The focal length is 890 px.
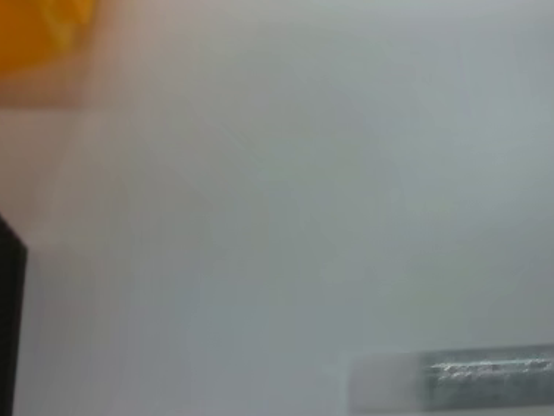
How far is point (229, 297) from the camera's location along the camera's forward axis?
266 mm

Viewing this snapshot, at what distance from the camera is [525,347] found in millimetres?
244

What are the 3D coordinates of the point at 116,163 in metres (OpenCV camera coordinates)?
(-0.052, -0.014, 0.290)

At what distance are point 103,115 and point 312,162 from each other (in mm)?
73

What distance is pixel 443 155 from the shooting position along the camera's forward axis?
0.282m

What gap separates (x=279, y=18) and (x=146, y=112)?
5.8 cm

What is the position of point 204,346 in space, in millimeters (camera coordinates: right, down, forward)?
(-21, 40, 260)

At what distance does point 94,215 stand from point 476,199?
0.119 meters

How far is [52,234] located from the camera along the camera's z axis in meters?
0.281

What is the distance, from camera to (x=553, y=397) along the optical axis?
0.783ft

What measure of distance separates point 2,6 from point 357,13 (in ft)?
0.401

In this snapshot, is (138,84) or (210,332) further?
(138,84)

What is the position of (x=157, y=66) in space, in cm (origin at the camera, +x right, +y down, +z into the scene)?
(-4.1, -4.9, 30.7)

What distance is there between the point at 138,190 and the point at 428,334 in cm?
10.1

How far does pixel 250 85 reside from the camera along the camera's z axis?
0.300m

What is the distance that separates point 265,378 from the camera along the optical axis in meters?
0.254

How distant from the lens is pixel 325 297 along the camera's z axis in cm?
26.4

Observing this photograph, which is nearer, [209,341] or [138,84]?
[209,341]

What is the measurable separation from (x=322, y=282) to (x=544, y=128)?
86mm

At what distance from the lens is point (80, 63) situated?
0.310m

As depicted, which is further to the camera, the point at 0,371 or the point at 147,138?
the point at 147,138
